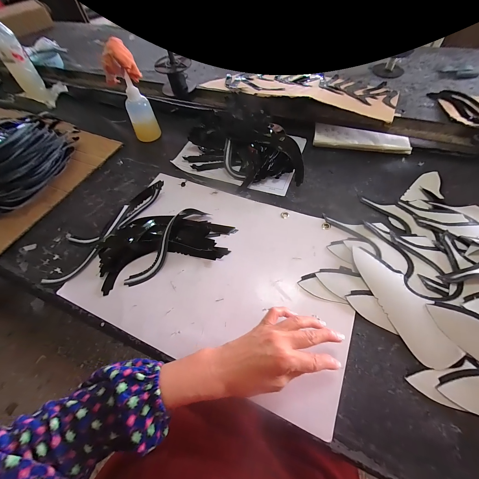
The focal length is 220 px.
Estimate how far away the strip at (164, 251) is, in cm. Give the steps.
Endpoints: (198, 210), (125, 285)
True span ≈ 19.1 cm
Span in the image = sqrt((198 - 125)^2 + (285 - 210)^2) = 105 px
Distance from the camera = focal length * true span / span in the image = 220 * 19.1 / 105 = 40.0 cm
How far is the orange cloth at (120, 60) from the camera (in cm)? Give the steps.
Endpoints: (112, 36), (112, 85)
True span ≈ 10.3 cm
Span in the image = 85 - 36 = 49 px
Distance from the camera = focal length * true span / span in the image = 220 * 10.3 / 49 = 46.2 cm
